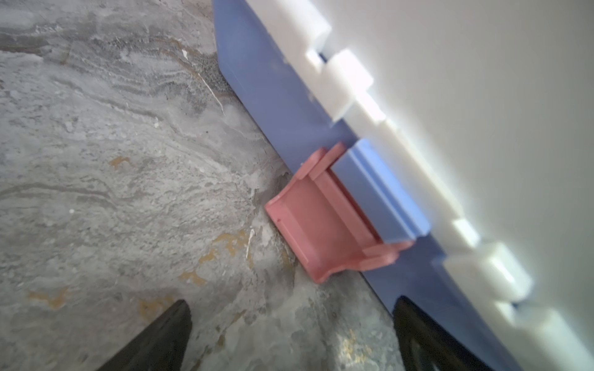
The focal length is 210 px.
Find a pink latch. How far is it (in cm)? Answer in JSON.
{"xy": [331, 236], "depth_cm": 9.9}
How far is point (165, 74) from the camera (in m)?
0.134
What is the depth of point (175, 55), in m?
0.140
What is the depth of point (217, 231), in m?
0.114
